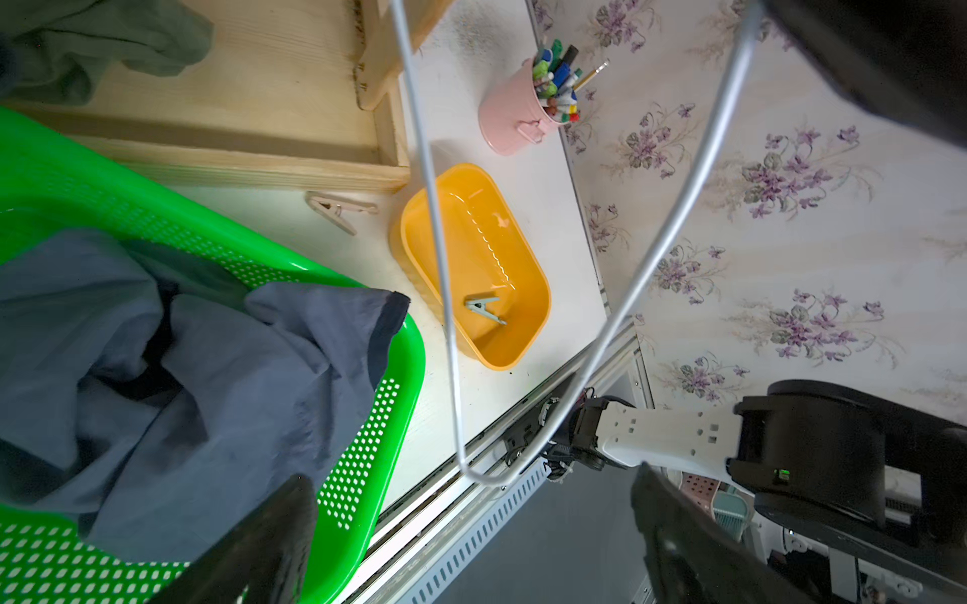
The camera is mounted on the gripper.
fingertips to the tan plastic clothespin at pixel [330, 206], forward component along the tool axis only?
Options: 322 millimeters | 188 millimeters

322 millimeters

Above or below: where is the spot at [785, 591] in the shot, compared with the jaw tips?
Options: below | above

below

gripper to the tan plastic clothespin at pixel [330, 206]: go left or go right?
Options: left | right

left

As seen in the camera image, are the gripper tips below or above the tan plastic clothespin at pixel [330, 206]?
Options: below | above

below

